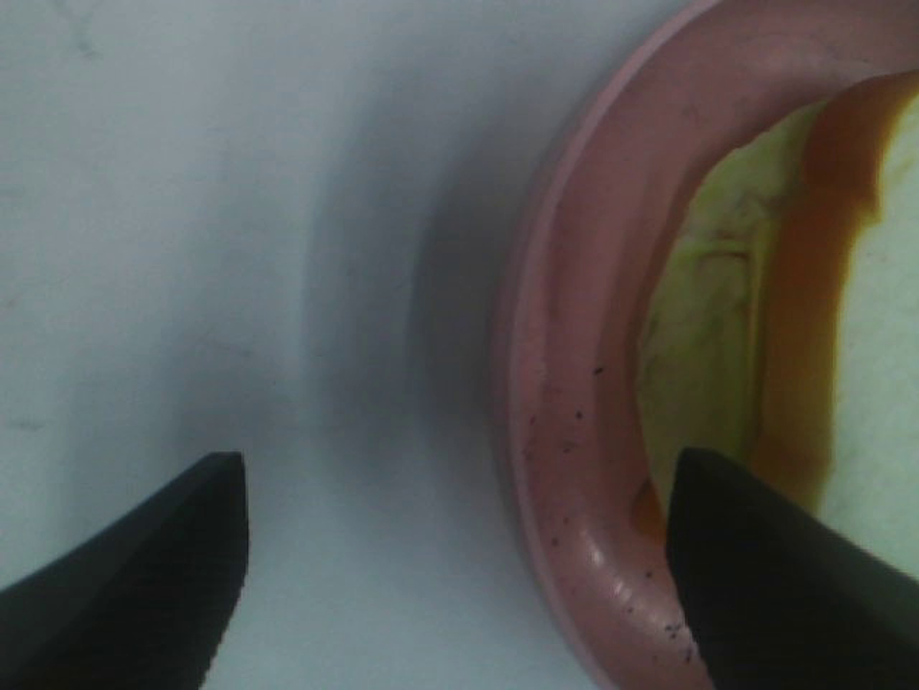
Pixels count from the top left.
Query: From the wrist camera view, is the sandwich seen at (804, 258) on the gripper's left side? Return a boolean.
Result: false
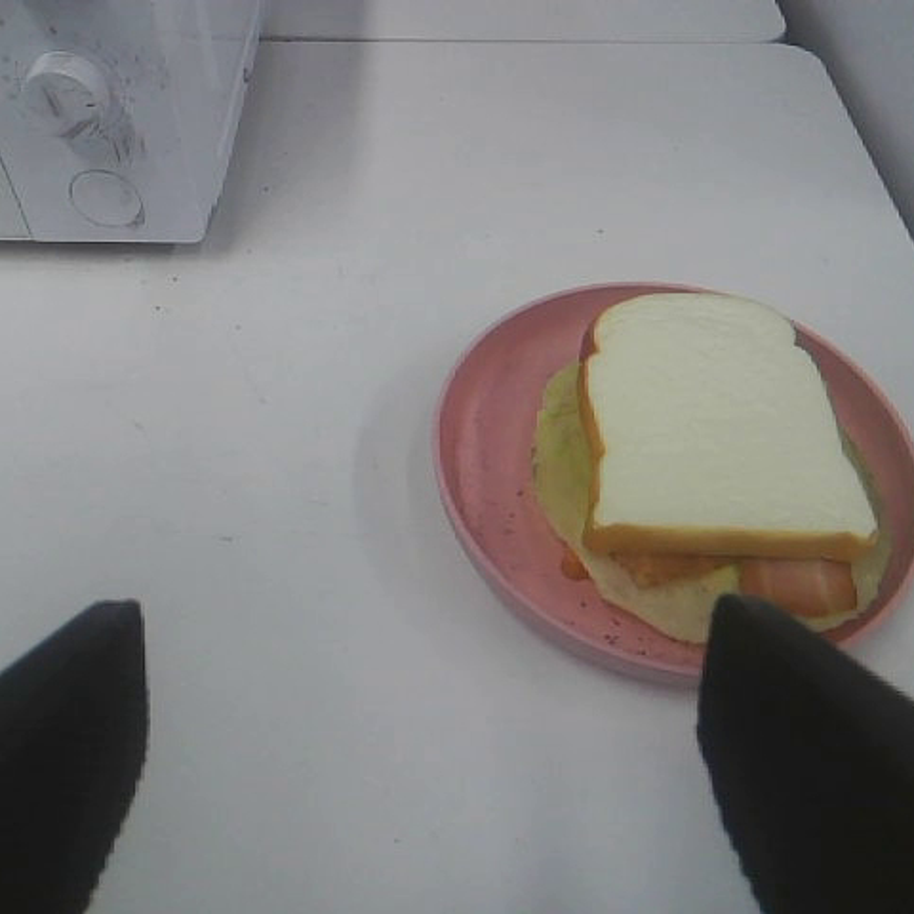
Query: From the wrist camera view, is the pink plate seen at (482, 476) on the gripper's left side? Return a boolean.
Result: false
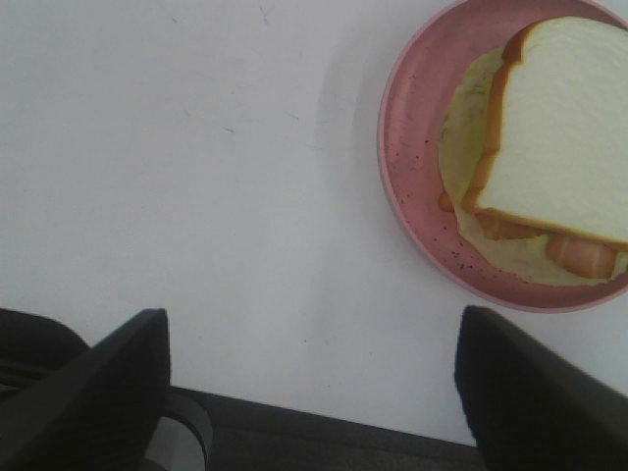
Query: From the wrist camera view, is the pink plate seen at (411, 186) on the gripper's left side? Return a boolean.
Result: false
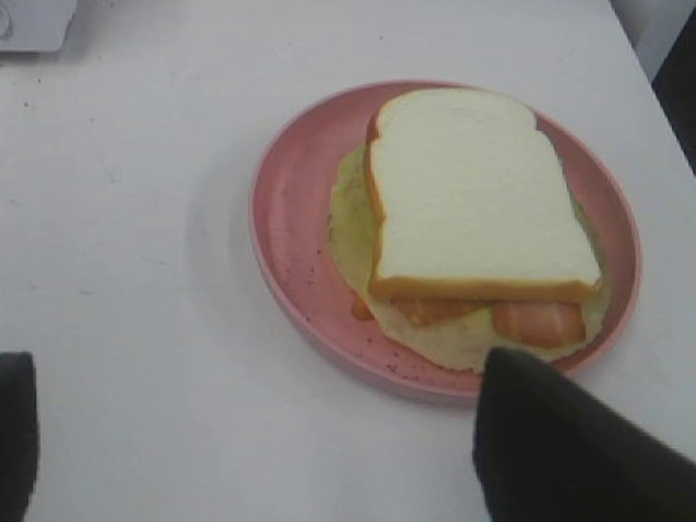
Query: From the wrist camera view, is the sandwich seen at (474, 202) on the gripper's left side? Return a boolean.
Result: false
